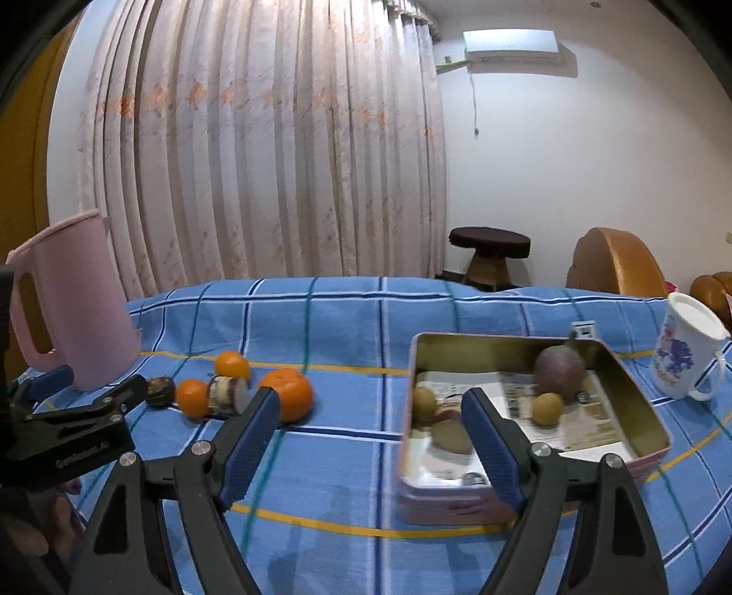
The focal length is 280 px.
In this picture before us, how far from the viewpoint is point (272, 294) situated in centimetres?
31.4

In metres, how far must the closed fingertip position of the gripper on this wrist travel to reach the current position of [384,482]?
0.083

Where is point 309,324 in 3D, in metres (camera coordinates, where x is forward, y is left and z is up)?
(0.293, 0.063, -0.010)

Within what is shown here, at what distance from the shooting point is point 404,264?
2.051 metres

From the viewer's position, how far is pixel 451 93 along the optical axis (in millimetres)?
1816

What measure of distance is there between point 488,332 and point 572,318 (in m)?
0.108

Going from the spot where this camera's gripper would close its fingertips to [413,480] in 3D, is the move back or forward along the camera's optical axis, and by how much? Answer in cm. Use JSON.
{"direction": "forward", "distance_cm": 3.3}

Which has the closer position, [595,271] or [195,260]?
[195,260]

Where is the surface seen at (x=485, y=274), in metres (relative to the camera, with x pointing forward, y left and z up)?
(1.866, -0.830, 0.290)

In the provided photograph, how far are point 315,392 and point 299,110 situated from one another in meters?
1.301

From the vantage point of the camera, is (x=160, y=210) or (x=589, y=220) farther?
(x=589, y=220)

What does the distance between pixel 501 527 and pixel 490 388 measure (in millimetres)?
134

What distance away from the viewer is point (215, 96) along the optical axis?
27.58 inches

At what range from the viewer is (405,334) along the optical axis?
27.9 cm

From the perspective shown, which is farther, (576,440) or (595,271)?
(595,271)

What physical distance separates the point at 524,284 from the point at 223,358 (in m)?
2.521

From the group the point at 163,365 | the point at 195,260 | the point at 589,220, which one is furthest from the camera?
the point at 589,220

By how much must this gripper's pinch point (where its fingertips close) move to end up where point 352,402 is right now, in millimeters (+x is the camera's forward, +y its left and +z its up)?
(106, 15, -39)

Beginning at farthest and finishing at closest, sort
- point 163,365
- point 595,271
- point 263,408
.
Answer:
point 595,271 → point 163,365 → point 263,408

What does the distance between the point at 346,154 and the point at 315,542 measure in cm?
149.1

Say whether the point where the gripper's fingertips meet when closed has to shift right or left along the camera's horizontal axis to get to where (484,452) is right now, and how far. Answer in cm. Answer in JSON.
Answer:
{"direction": "right", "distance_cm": 3.9}

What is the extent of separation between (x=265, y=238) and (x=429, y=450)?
1131 mm

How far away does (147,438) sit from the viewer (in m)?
0.174

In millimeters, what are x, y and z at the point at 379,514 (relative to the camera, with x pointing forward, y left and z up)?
(141, -7, -122)

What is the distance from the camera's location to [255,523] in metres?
0.127

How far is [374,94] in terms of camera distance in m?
1.310

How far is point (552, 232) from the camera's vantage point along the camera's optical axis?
74.98 inches
